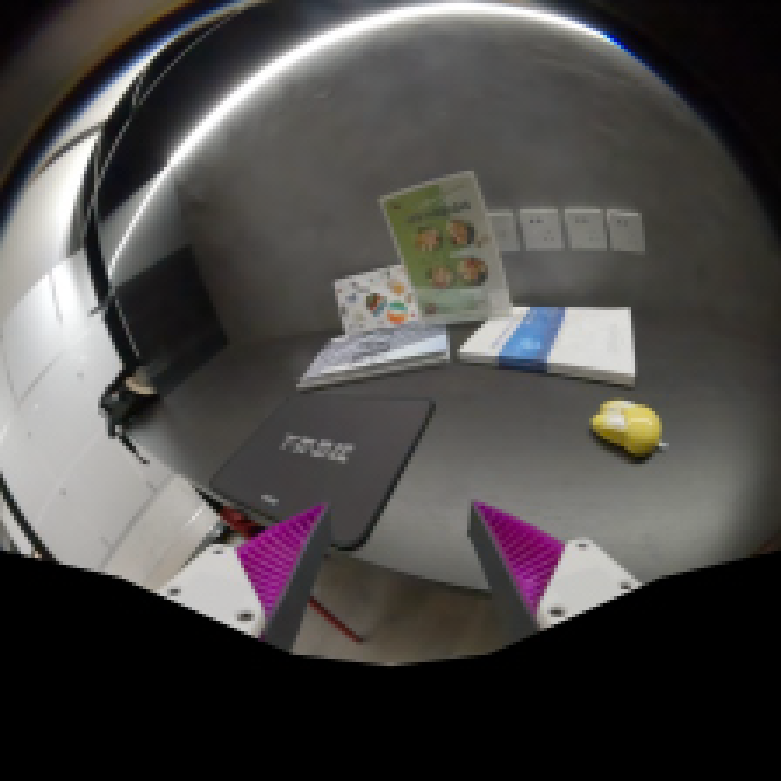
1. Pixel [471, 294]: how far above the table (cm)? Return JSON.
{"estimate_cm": 7.1}
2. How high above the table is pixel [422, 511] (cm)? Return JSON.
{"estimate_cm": 0.0}
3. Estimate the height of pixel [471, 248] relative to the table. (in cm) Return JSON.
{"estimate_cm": 16.9}
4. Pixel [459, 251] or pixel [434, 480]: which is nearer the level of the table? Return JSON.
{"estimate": "pixel [434, 480]"}
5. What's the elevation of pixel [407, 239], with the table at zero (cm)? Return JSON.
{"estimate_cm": 21.0}
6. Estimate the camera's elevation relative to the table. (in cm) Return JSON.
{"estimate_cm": 25.8}
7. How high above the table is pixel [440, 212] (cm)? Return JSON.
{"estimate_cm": 25.4}
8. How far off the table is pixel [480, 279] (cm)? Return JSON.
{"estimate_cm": 10.3}
